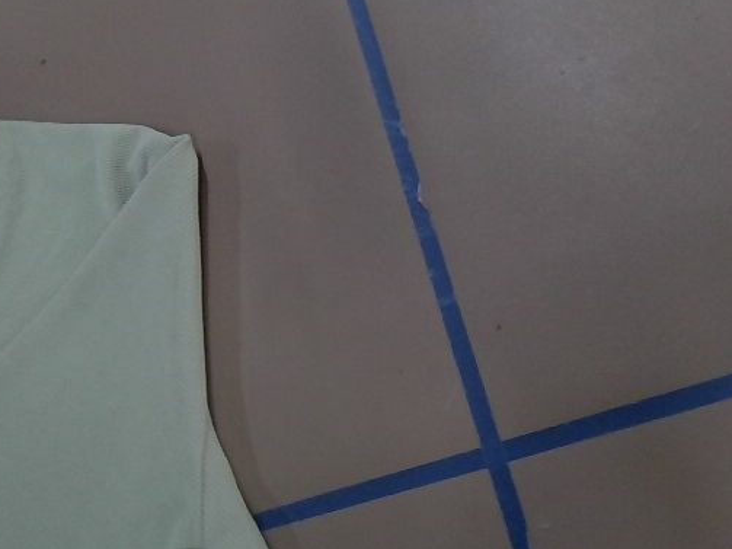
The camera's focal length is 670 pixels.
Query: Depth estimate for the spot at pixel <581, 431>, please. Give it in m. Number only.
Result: 0.307
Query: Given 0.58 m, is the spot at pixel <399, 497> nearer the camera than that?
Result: yes
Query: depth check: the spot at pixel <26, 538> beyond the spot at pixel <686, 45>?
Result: yes
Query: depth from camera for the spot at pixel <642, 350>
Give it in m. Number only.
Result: 0.302
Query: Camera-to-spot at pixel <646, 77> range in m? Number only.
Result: 0.318
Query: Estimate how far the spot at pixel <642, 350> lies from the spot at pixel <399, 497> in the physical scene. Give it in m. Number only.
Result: 0.137
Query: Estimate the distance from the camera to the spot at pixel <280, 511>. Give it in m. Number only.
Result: 0.354
